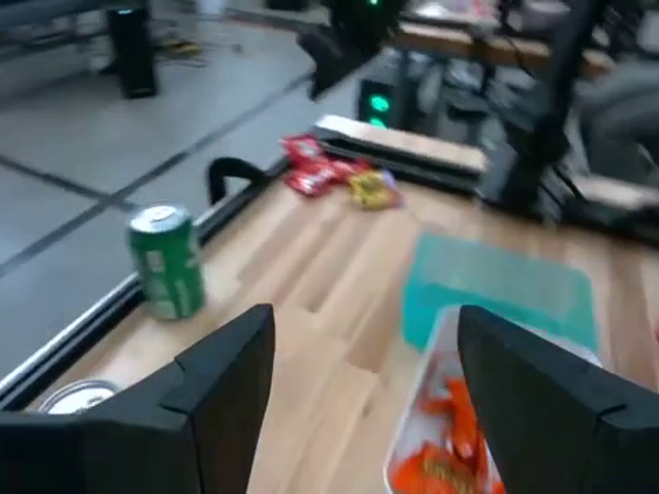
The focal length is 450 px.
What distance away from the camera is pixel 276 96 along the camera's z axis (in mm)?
3383

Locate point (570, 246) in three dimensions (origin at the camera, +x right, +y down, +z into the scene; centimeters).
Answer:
(34.2, -0.1, 62.8)

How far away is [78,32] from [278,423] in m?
4.242

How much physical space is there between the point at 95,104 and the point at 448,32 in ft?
8.451

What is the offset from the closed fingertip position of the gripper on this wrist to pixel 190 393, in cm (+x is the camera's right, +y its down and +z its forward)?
(-3.0, 0.1, -4.6)

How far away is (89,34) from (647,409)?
14.733 feet

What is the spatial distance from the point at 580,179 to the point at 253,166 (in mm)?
558

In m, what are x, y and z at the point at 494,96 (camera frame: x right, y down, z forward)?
(1.043, -0.948, 2.800)

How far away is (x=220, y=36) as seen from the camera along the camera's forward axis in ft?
14.972

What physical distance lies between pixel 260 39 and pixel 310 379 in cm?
476.6

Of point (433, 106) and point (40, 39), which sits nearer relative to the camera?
point (433, 106)

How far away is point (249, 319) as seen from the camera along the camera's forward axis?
0.310 ft

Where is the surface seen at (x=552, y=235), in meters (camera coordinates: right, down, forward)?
(0.326, -0.017, 0.647)

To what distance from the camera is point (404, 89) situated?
1.911 metres

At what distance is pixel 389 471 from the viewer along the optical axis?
343 mm

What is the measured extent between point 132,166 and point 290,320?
7.532ft

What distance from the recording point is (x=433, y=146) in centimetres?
84.2

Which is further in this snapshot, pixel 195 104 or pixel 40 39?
pixel 40 39

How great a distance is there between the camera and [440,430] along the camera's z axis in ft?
1.277

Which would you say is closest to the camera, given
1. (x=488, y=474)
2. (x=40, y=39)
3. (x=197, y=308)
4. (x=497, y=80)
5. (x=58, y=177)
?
(x=488, y=474)

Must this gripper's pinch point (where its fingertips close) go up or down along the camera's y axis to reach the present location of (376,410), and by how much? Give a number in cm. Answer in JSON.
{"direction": "down", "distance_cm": 13.4}

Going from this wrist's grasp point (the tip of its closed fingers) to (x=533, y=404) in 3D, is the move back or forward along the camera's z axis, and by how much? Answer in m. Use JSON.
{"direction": "back", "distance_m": 0.034}

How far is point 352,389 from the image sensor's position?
43.2 centimetres

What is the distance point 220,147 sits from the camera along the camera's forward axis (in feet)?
8.868

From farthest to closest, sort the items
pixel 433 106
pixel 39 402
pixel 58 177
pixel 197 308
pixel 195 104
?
1. pixel 195 104
2. pixel 433 106
3. pixel 58 177
4. pixel 197 308
5. pixel 39 402

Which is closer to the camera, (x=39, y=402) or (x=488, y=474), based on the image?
(x=488, y=474)

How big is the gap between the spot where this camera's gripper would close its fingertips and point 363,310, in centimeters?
40.9
